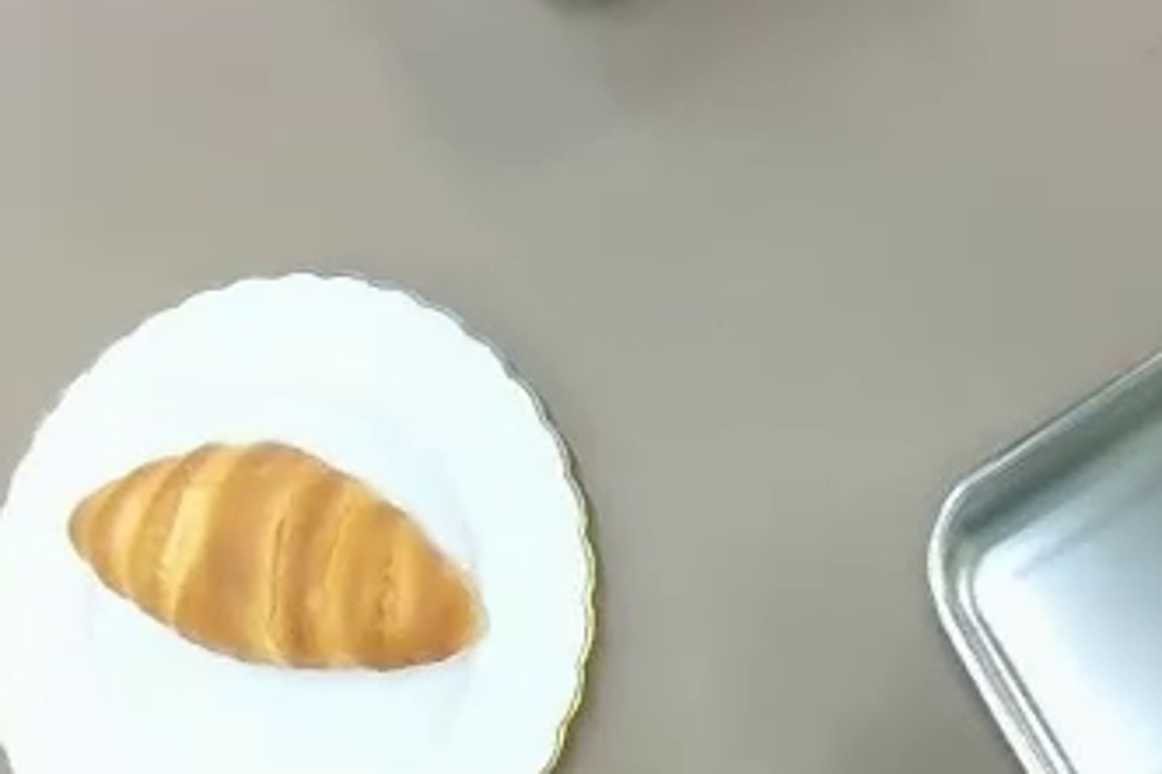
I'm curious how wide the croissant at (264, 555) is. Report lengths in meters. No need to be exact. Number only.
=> 0.07
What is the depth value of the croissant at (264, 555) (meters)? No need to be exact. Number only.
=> 0.37
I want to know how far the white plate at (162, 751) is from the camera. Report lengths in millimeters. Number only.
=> 407
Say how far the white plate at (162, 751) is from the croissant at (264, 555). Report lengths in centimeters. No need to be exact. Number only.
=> 9
